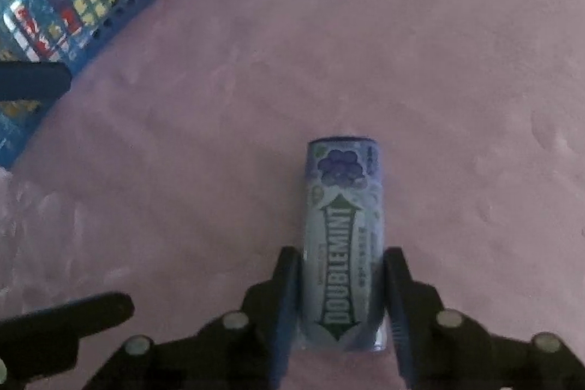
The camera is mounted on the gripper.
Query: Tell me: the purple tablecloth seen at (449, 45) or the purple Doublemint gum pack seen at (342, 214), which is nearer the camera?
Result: the purple Doublemint gum pack
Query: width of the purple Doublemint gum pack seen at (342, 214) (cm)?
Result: Maybe 3 centimeters.
